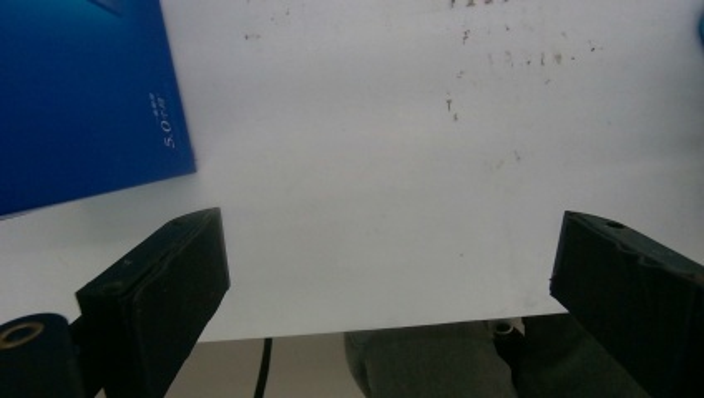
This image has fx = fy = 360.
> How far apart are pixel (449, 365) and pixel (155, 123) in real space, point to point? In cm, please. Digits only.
33.0
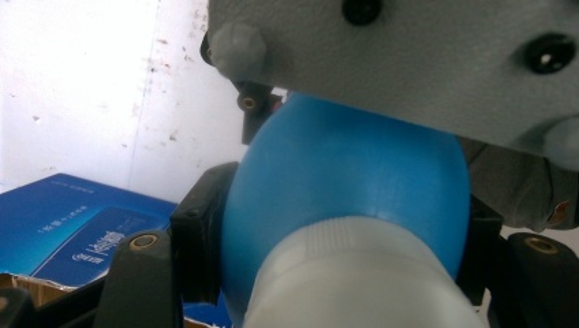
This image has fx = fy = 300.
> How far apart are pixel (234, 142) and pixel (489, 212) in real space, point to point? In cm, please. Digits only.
29.1
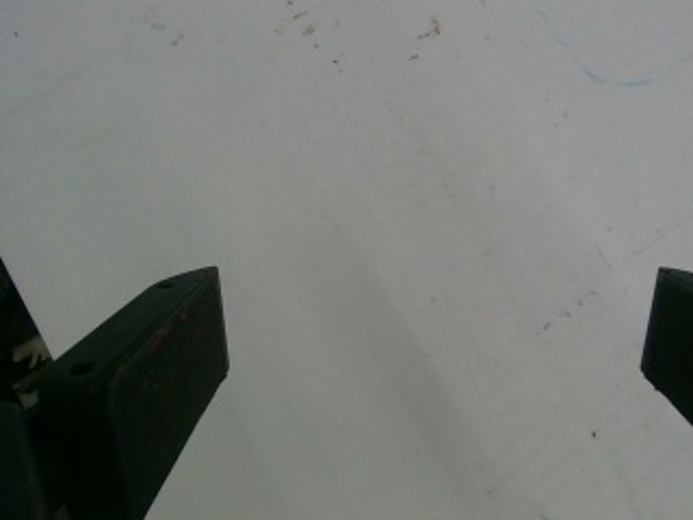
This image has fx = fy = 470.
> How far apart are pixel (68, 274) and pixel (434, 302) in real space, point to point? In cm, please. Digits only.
17.5
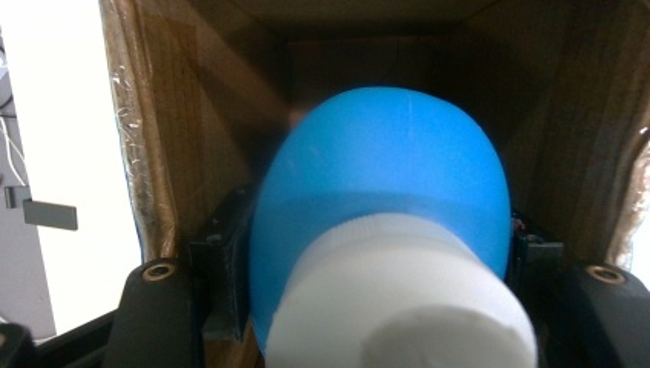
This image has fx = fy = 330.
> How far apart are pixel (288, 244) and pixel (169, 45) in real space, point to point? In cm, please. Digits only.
5.2
